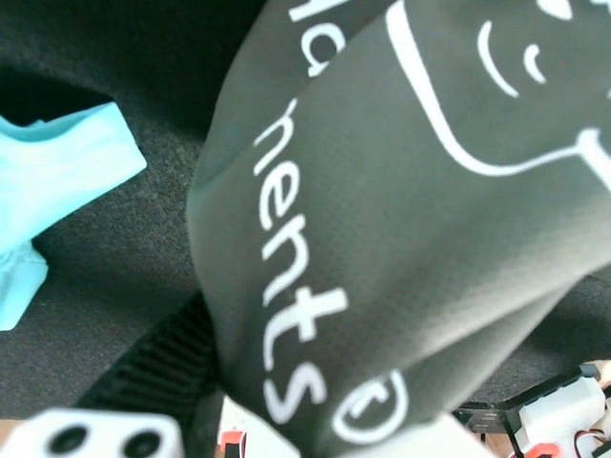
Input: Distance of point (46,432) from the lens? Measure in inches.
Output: About 3 in
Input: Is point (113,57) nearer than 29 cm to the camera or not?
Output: Yes
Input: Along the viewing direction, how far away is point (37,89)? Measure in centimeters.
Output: About 16 cm
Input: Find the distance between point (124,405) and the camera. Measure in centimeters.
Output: About 8 cm
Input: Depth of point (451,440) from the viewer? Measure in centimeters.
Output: About 7 cm
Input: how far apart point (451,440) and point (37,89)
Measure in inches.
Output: About 7 in
